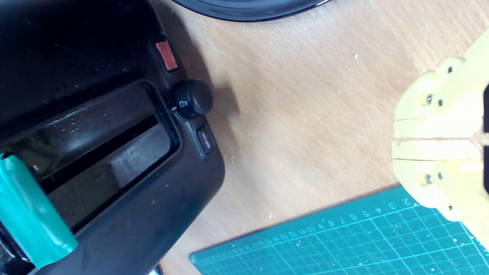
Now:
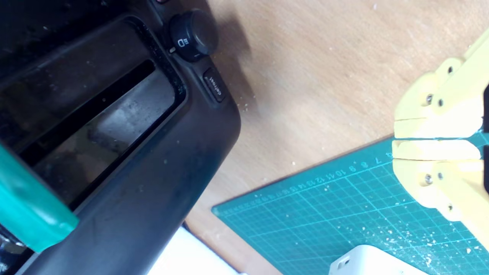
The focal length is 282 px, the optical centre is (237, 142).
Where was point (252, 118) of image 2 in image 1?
[236, 170]
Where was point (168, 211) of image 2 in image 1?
[150, 248]
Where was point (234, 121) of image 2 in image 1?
[219, 171]
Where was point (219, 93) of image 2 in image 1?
[208, 146]
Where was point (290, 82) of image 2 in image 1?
[271, 143]
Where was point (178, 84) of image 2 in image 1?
[174, 136]
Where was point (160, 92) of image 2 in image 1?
[158, 142]
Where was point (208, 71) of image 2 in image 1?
[202, 127]
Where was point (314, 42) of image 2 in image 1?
[291, 114]
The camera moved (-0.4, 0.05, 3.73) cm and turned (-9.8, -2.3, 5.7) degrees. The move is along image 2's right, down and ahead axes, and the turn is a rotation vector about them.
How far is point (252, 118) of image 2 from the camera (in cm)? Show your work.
Match in image 1: (236, 170)
Lens distortion: small
Corrected for the turn = (236, 170) rotated by (9.8, 2.3, -5.7) degrees = (248, 121)
Disparity in x = 248 - 252 = -4 px, too small to triangulate
Depth by eye ≈ 33.5 cm
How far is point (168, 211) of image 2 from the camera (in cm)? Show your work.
Match in image 1: (150, 248)
Lens distortion: small
Corrected for the turn = (150, 248) rotated by (9.8, 2.3, -5.7) degrees = (174, 202)
Disparity in y = 202 - 211 = -9 px, too small to triangulate
Depth by eye ≈ 20.2 cm
